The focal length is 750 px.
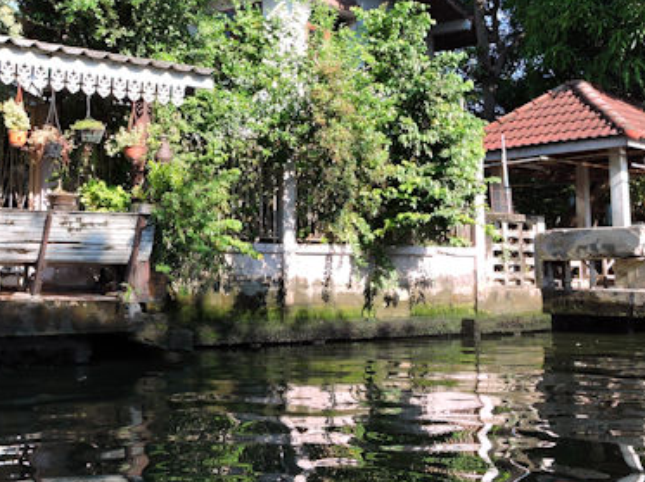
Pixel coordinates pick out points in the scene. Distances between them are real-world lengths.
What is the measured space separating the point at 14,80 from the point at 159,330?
3413 millimetres

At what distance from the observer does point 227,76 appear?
39.1 ft

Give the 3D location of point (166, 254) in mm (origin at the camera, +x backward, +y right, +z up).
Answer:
(-9426, -1985, -175)

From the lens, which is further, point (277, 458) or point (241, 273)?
point (241, 273)

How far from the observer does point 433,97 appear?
12534 millimetres

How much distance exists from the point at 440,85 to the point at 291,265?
4.02 metres

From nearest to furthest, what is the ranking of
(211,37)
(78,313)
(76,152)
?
(78,313)
(76,152)
(211,37)

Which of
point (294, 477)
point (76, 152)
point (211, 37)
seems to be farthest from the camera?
point (211, 37)

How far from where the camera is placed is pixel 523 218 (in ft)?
47.4

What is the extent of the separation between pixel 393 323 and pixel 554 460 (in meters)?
7.93

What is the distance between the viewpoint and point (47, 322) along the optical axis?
8093mm

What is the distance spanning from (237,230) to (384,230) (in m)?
2.71

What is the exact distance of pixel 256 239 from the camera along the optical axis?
11.2 meters

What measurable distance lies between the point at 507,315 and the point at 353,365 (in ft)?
18.7

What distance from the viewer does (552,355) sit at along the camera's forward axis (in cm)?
1030

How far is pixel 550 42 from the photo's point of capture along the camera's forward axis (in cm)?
1983

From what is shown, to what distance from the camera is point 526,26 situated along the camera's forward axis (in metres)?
20.5

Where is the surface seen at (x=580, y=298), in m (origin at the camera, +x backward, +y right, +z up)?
(-14.29, 4.59, -0.99)

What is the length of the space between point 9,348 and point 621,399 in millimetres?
6376

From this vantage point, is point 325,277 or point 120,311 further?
point 325,277

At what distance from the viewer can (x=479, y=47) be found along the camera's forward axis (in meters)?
24.0

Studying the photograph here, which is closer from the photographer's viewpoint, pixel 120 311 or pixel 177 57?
pixel 120 311

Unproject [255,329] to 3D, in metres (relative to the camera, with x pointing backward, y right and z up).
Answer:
(-10.81, -0.98, -1.25)
